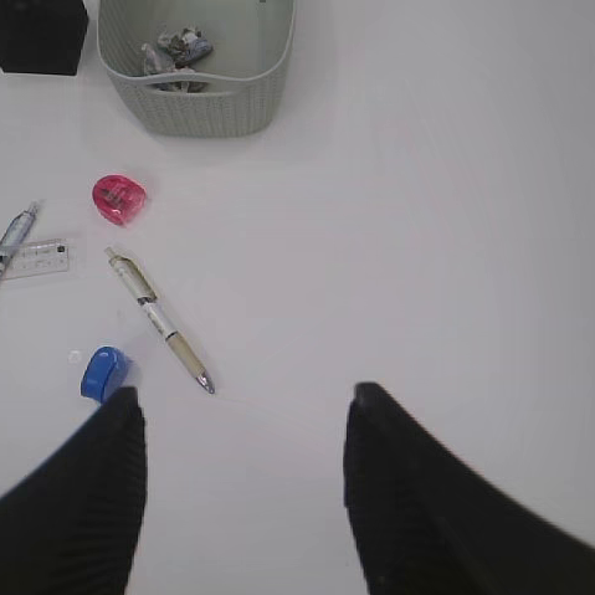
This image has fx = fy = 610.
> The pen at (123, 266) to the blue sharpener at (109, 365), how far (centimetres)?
approx. 9.1 cm
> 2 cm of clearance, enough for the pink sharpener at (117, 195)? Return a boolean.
false
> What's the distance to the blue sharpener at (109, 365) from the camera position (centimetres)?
approx. 43.4 cm
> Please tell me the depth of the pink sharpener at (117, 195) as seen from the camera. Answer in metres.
approx. 0.509 m
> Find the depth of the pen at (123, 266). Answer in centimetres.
approx. 49.1 cm
